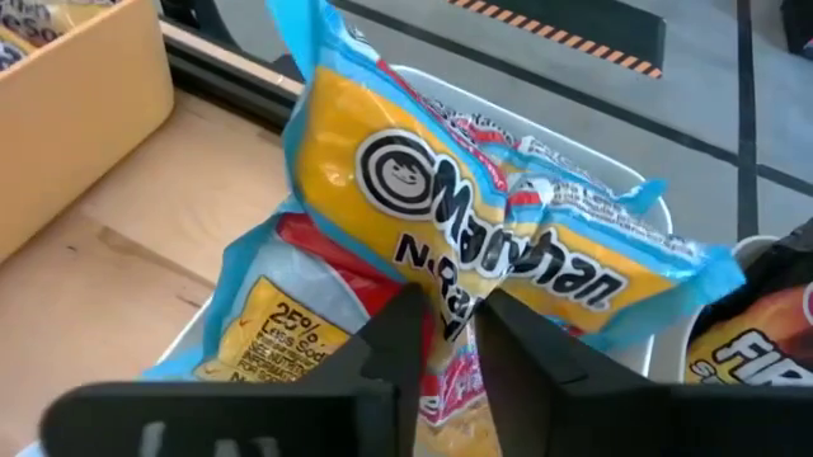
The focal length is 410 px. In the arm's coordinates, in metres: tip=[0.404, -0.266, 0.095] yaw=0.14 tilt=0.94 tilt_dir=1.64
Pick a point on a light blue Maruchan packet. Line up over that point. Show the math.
Light blue Maruchan packet: at (483, 241)
Spot straight below the gripper: (451, 301)
Gap right in the picture ≈ 0.004 m
Gap up in the picture ≈ 0.005 m
Picture right, in the arm's axes = (cos(yaw), sin(yaw)) = (cos(0.14), sin(0.14)) = (0.990, 0.140)
Picture up, in the arm's axes = (-sin(yaw), cos(yaw)) = (-0.140, 0.990)
Move = gap right · picture right + gap up · picture up = 0.004 · (0.990, 0.140) + 0.005 · (-0.140, 0.990) = (0.003, 0.006) m
New position = tip + move = (0.404, -0.266) + (0.003, 0.006) = (0.407, -0.260) m
Distance to move = √(0.003² + 0.006²) = 0.007 m
Lined up to begin with (within 0.02 m)? 0.007 < 0.02, so yes
